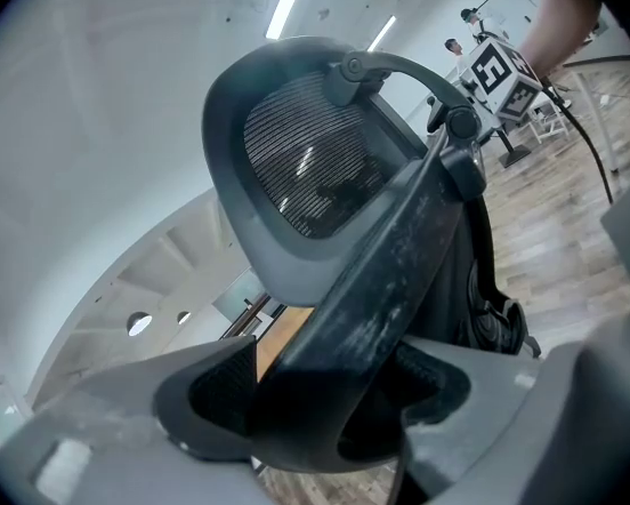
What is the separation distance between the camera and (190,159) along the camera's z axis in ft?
5.010

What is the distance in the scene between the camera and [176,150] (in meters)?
1.466

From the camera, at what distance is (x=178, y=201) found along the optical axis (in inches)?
53.46

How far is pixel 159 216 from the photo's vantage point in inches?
48.61

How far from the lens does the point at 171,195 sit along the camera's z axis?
52.79 inches

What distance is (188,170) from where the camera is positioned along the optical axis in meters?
1.491

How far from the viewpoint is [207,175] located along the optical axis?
1.577 metres

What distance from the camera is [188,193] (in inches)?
56.22

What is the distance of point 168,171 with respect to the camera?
1.376m
